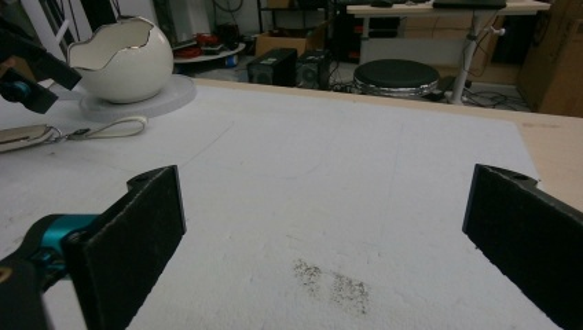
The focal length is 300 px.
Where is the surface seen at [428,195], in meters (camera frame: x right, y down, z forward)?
(0.117, 0.027, 0.253)

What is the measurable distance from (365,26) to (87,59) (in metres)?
1.49

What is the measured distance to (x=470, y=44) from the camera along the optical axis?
1575mm

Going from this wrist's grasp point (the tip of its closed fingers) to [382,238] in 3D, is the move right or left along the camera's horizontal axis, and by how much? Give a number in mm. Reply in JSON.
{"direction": "right", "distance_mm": 58}

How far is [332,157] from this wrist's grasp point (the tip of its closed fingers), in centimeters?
20.0

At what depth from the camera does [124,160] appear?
324mm

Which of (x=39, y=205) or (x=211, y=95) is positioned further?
(x=211, y=95)

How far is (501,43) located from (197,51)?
2486 millimetres

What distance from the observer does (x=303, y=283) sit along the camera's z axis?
18.9cm

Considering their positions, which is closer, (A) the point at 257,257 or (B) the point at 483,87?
(A) the point at 257,257

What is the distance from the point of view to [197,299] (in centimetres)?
18.4

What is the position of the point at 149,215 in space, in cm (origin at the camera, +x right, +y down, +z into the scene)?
(-3.6, 1.3, 7.6)

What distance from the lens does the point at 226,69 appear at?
2864 millimetres

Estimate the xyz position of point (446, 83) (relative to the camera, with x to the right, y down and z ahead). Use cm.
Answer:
(96.8, -50.9, 185.7)

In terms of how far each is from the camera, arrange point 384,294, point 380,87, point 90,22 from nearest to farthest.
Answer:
point 384,294 → point 380,87 → point 90,22

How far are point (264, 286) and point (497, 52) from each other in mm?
2671

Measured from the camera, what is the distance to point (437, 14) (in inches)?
48.10

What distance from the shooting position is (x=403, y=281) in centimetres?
18.7

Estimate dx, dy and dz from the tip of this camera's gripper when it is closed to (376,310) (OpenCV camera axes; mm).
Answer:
(41, 78, 61)

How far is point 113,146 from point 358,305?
321 mm

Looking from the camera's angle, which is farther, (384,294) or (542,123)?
(542,123)

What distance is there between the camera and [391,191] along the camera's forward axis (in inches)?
10.23

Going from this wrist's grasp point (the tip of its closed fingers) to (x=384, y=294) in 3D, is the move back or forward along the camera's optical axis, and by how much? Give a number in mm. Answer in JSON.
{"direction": "forward", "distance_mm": 68}

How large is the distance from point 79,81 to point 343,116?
35.0 centimetres

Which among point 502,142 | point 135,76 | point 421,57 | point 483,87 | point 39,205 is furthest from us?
point 483,87

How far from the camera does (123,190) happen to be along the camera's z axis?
0.28 meters

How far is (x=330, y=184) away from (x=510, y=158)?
0.18m
